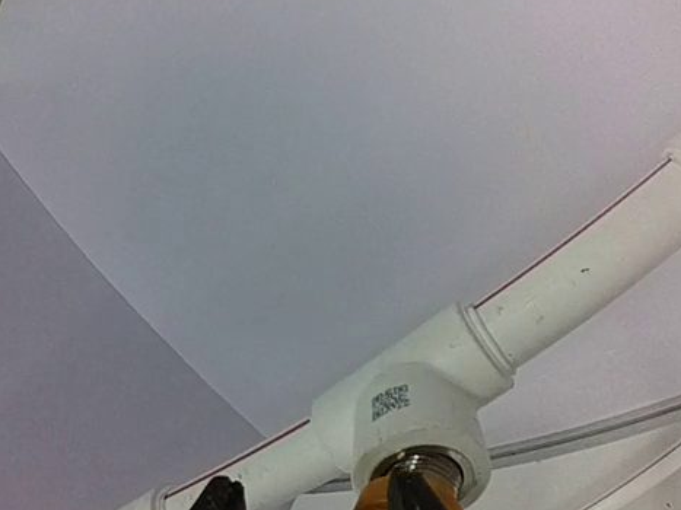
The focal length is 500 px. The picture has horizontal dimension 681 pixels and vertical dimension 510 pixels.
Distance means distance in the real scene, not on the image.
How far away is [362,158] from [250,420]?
0.575 m

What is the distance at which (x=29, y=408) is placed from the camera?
0.617 meters

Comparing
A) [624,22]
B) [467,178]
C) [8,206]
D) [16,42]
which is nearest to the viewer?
[624,22]

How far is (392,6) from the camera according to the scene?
38.8cm

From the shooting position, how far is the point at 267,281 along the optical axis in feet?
2.085

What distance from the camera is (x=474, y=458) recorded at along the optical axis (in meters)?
0.130

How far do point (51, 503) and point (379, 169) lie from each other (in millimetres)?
639

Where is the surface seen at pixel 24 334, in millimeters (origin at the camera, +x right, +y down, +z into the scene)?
(-479, 124, 654)

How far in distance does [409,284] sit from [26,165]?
643 millimetres

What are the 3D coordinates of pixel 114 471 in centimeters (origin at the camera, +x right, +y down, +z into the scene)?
(-34.5, 33.8, 67.5)

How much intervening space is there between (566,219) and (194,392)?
2.214 ft

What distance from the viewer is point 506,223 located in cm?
46.2

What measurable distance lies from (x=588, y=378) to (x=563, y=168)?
0.852 ft

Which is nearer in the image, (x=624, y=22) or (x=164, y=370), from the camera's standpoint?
(x=624, y=22)

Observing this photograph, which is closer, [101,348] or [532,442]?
[532,442]

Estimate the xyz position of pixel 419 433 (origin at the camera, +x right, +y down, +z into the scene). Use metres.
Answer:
(0.021, 0.048, 0.128)

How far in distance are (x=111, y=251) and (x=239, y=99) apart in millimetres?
388

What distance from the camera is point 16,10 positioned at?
0.539m

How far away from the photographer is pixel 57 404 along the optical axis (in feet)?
2.140

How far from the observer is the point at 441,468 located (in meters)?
0.123

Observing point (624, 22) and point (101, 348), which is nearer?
point (624, 22)

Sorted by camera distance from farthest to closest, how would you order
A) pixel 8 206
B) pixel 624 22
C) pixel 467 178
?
pixel 8 206 → pixel 467 178 → pixel 624 22

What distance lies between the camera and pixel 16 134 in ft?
2.231
